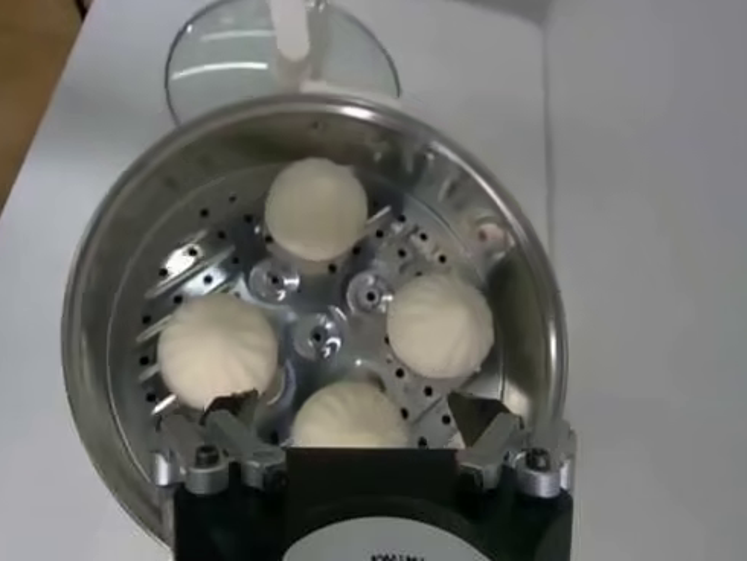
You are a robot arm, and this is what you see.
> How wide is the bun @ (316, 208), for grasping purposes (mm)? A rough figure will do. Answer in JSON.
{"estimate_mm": 74}
